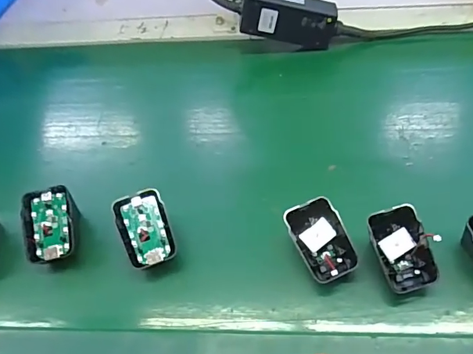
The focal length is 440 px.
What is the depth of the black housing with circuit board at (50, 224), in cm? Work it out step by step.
Edges: (51, 186), (51, 262)
Real size ≈ 7.2 cm
Size in the image = 262 - 186 = 76 px
Depth = focal length × real size / size in the image = 440 × 7.2 / 76 = 41.7 cm
